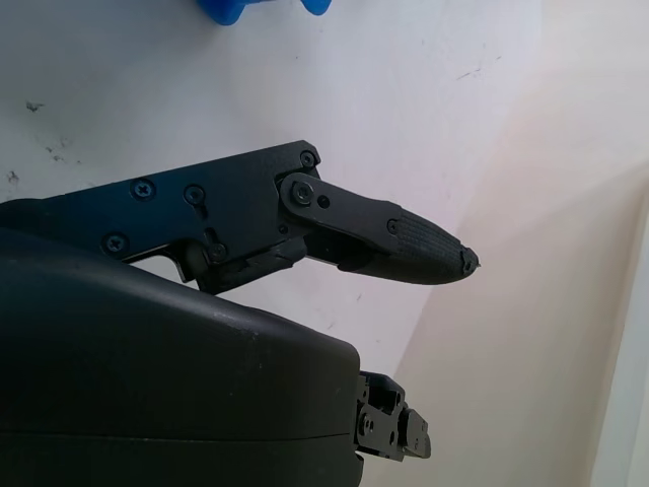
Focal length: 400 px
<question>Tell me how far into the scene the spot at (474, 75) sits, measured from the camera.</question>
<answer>503 millimetres</answer>
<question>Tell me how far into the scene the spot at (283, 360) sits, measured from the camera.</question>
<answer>71 millimetres</answer>
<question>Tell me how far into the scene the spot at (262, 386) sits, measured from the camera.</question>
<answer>68 millimetres</answer>
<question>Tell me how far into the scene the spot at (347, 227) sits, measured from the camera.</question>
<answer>93 millimetres</answer>
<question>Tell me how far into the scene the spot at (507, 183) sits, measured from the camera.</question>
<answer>607 millimetres</answer>
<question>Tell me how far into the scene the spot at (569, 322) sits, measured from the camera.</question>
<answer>543 millimetres</answer>
